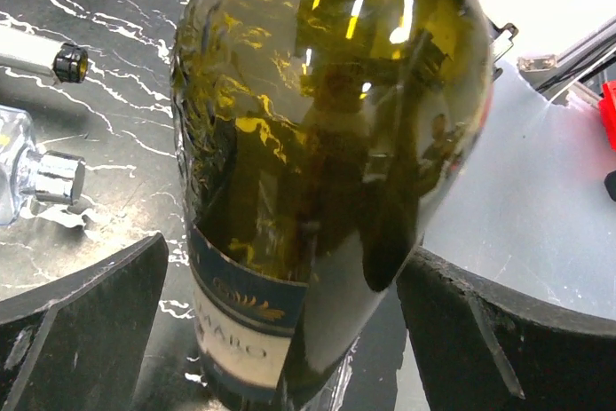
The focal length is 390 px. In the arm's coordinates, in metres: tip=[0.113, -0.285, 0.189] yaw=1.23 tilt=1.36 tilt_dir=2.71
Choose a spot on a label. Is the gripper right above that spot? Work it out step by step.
Label: at (247, 304)
Going straight down, the gripper lands at: (277, 247)
Offset right in the picture ≈ -0.020 m
Offset up in the picture ≈ -0.028 m
Picture right, in the arm's axes = (cos(yaw), sin(yaw)) = (cos(1.23), sin(1.23)) = (0.334, 0.942)
Picture up, in the arm's axes = (-sin(yaw), cos(yaw)) = (-0.942, 0.334)
Move = offset right × picture right + offset up × picture up = -0.020 × (0.334, 0.942) + (-0.028) × (-0.942, 0.334) = (0.020, -0.028) m
Goal = tip + move = (0.113, -0.285) + (0.020, -0.028) = (0.133, -0.313) m
Distance to move = √(0.020² + (-0.028)²) = 0.034 m
Lined up (within 0.02 m)? 0.034 ≥ 0.02, so no
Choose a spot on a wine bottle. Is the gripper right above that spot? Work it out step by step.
Wine bottle: at (330, 75)
Going straight down, the gripper lands at: (277, 247)
Offset right in the picture ≈ -0.026 m, after correcting for the viewing angle (in raw pixels, the point is right of the landing spot)
Offset up in the picture ≈ -0.002 m
Picture right, in the arm's axes = (cos(yaw), sin(yaw)) = (cos(1.23), sin(1.23)) = (0.334, 0.942)
Picture up, in the arm's axes = (-sin(yaw), cos(yaw)) = (-0.942, 0.334)
Move = offset right × picture right + offset up × picture up = -0.026 × (0.334, 0.942) + (-0.002) × (-0.942, 0.334) = (-0.007, -0.025) m
Goal = tip + move = (0.113, -0.285) + (-0.007, -0.025) = (0.106, -0.310) m
Distance to move = √((-0.007)² + (-0.025)²) = 0.026 m
Lined up (within 0.02 m)? 0.026 ≥ 0.02, so no
